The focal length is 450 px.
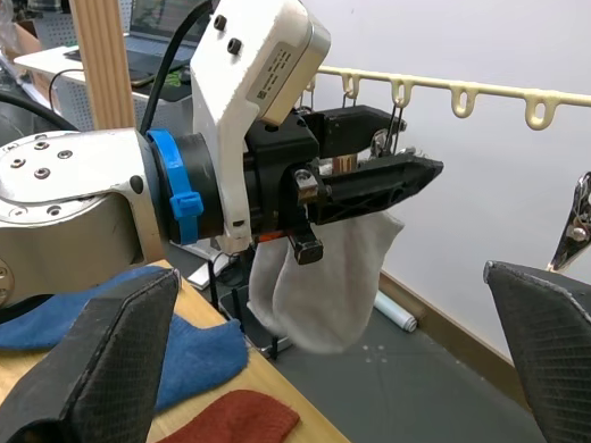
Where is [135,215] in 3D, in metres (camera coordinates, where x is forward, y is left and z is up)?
(0.171, 0.062, 0.003)

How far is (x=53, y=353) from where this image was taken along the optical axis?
6.9 centimetres

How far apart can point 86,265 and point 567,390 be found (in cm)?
16.1

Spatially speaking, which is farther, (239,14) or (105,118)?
(105,118)

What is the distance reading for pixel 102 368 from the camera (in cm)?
6.5

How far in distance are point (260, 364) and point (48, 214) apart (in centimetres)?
27.6

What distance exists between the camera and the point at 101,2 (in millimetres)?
426

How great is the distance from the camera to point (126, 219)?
175 mm

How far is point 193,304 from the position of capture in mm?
438

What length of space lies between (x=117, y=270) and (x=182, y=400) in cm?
21.7

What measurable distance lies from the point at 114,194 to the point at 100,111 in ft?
1.133

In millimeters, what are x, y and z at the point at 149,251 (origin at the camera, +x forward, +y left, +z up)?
(183, 61, -12)

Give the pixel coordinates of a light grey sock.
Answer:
(324, 285)

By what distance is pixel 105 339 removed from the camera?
2.71 inches

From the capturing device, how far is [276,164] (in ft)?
0.608

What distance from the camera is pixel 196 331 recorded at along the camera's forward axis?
1.324ft

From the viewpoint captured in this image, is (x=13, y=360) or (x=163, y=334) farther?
(x=13, y=360)

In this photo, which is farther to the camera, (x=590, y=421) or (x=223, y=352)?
(x=223, y=352)
